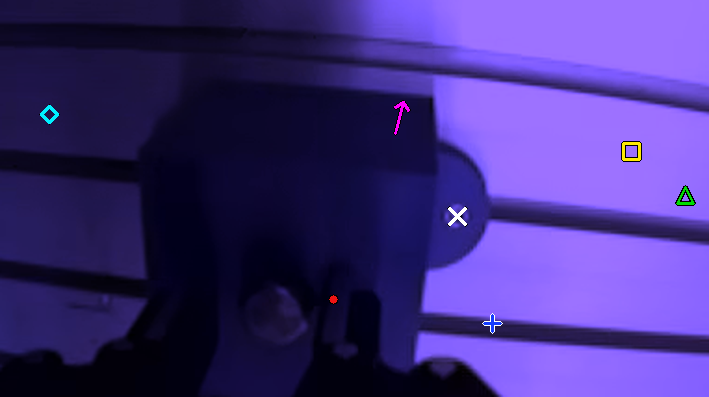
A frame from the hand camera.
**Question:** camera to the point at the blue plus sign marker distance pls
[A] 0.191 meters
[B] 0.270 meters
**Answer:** [B]

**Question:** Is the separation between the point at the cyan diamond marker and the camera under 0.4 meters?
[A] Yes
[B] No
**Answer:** [A]

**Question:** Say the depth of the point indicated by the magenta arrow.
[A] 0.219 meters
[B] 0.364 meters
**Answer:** [A]

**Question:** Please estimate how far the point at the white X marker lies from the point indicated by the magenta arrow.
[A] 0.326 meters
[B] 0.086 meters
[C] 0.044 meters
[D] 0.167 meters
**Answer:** [C]

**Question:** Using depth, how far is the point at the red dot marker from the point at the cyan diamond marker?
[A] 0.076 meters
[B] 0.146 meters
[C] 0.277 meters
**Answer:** [B]

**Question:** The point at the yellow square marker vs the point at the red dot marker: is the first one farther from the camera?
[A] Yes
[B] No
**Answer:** [A]

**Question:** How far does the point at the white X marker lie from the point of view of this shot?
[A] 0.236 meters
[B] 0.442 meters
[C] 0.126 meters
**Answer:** [A]

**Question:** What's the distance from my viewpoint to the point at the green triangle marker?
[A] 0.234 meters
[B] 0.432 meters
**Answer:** [A]

